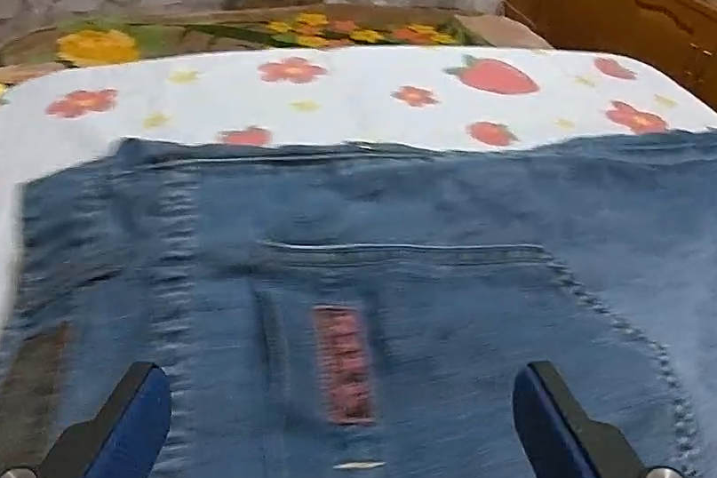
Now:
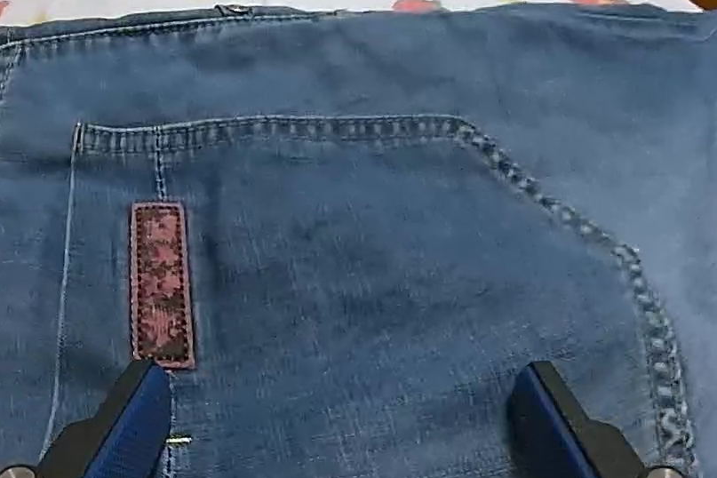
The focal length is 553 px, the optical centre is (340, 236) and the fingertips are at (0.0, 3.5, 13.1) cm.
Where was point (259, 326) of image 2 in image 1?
[420, 396]
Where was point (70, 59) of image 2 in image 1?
[238, 181]
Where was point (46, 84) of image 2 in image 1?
[223, 202]
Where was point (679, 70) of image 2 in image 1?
[702, 191]
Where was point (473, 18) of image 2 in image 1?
[546, 159]
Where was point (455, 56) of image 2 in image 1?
[534, 194]
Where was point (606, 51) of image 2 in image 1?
[646, 180]
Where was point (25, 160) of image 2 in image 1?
[218, 266]
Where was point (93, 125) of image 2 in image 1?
[270, 242]
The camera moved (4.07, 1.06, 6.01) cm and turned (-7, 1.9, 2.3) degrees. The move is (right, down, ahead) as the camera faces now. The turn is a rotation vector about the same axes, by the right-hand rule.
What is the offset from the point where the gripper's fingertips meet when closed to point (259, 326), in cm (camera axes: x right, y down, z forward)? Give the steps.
Same point in image 1: (420, 396)
Lens distortion: small
Without the rotation = (420, 396) rotated by (7, -1.9, -2.3) degrees = (404, 322)
Shift in x = 404 − 259 = 145 px
Pixels from centre = 404 − 340 = 64 px
Depth = (focal length × move right − pixels from centre × move ahead) / shift = (553 × 4.07 − 64 × 6.01) / 145 = (2250.71 − 384.64) / 145 = 1866.07 / 145 = 12.9 cm
Right of the camera = (x − centre x) × depth / focal length = (259 − 340) × 12.9 / 553 = -1.9 cm
Down from the camera = (y − centre y) × depth / focal length = (326 − 236) × 12.9 / 553 = 2.1 cm
Offset = (right, down, depth) − fingertips = (-1.9, 2.1, 12.9) − (0.0, 3.5, 13.1) = (-1.9, -1.4, -0.2) cm
Would closing now pinch that exact spot? maybe
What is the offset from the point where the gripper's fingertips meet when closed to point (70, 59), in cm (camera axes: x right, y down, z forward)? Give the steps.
Same point in image 1: (238, 181)
Lens distortion: too large to triangulate
Depth by eye ≈ 17.0 cm
Right of the camera ≈ -9.4 cm
Down from the camera ≈ -6.2 cm
Offset = (right, down, depth) − fingertips = (-9.4, -6.2, 17.0) − (0.0, 3.5, 13.1) = (-9.4, -9.7, 3.9) cm
Would closing now pinch that exact spot? no
